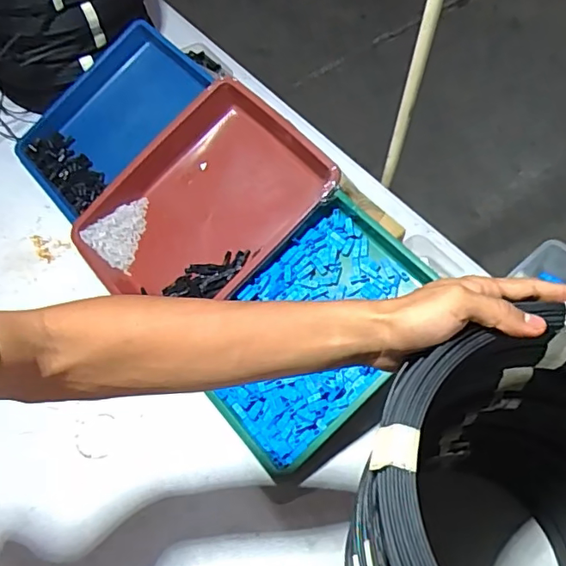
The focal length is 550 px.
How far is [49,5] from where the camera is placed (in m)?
0.81

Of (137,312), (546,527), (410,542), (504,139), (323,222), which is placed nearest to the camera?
(410,542)

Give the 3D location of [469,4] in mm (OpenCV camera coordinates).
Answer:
(804, -1202, 2356)

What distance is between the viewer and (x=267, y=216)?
0.79 m

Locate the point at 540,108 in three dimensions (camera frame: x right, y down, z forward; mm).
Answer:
(975, -659, 2065)

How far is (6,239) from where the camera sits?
2.786 ft

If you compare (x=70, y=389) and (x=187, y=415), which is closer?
(x=70, y=389)

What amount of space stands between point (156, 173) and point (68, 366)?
529 millimetres

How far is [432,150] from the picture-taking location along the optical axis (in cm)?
209.9

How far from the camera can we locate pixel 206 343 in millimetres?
375

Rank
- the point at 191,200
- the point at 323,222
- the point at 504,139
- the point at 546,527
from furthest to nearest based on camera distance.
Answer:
the point at 504,139 > the point at 191,200 > the point at 323,222 > the point at 546,527

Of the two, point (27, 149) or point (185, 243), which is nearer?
point (185, 243)

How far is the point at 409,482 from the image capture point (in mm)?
318

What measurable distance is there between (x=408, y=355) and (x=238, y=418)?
37.7cm

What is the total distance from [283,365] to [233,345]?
0.125 feet

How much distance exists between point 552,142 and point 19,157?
6.108 ft

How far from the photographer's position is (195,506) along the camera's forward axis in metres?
0.67

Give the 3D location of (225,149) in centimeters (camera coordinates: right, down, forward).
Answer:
(-8.8, -20.7, 84.4)

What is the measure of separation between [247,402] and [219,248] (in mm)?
229

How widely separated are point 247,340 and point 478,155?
76.35 inches

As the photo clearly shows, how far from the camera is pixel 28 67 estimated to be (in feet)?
2.91

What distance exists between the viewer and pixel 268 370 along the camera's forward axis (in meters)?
0.39

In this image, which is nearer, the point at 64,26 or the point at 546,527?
the point at 546,527
